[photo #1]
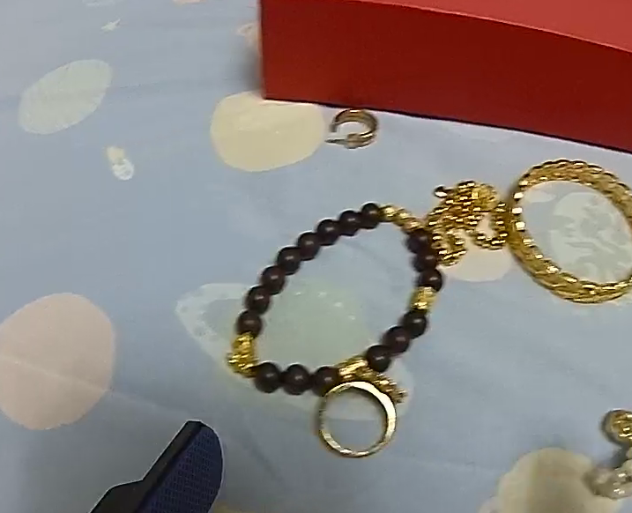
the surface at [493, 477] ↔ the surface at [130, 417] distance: 10 cm.
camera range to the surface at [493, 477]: 13 cm.
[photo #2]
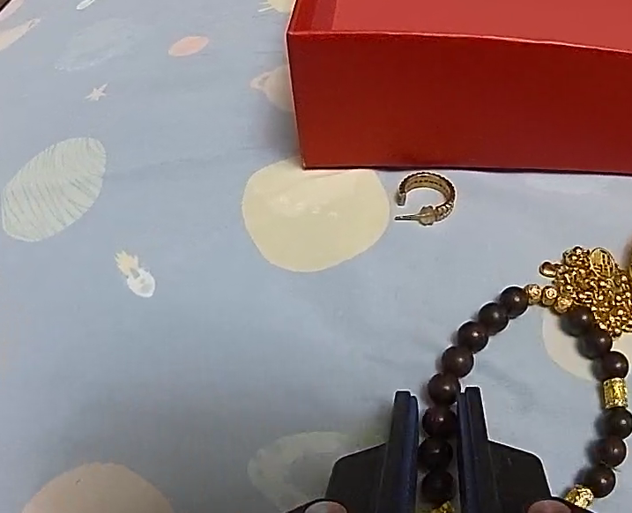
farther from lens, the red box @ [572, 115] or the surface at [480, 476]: The red box @ [572, 115].
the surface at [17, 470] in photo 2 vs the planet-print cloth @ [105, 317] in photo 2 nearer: The surface at [17, 470] in photo 2.
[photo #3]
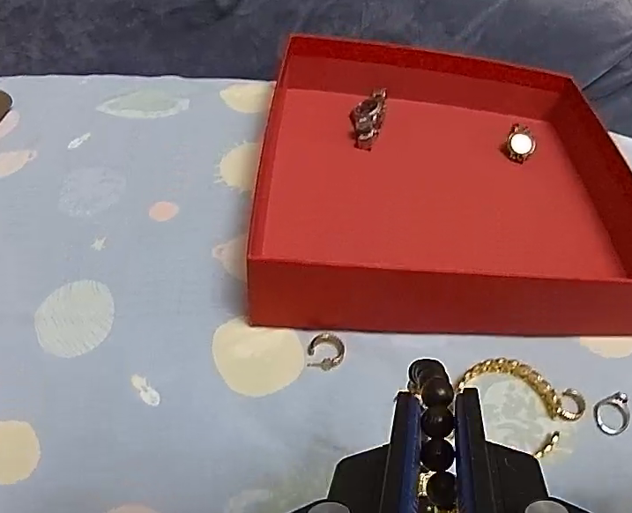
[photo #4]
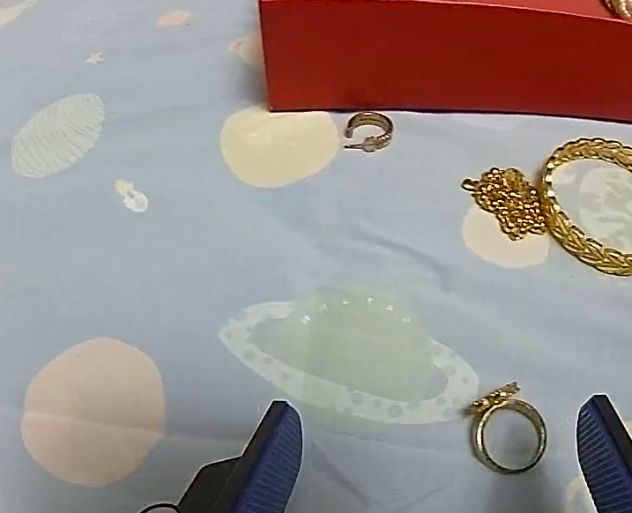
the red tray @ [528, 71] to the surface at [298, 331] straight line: 13 cm.
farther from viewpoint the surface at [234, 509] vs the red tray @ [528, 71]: The red tray @ [528, 71].
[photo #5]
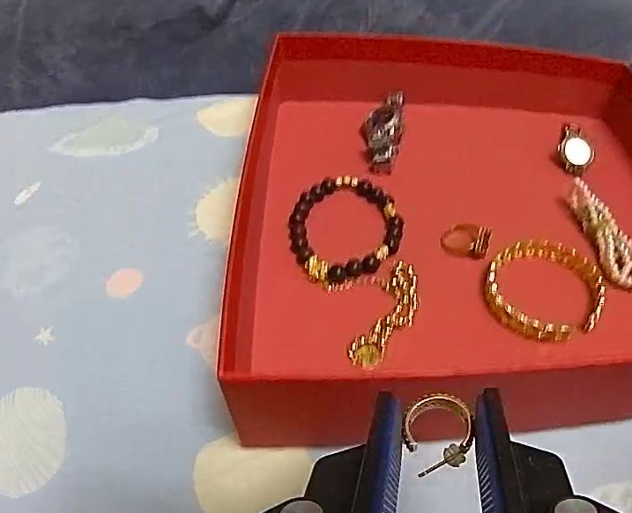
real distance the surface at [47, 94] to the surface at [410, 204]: 72 cm.
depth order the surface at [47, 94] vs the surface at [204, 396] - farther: The surface at [47, 94].
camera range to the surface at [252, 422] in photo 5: 17 cm.
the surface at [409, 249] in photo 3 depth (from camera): 32 cm.
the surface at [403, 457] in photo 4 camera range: 13 cm.
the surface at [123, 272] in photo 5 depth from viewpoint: 25 cm.
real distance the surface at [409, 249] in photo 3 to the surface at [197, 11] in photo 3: 65 cm.
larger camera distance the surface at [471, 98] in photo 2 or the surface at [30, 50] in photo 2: The surface at [30, 50] in photo 2.
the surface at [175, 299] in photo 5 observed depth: 24 cm.
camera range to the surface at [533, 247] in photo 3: 33 cm.
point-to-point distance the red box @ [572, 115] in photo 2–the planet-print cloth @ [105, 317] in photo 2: 15 cm.
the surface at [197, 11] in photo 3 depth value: 78 cm.
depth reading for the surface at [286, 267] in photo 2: 15 cm.
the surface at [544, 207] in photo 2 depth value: 16 cm.
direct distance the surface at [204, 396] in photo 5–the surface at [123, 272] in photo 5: 8 cm.
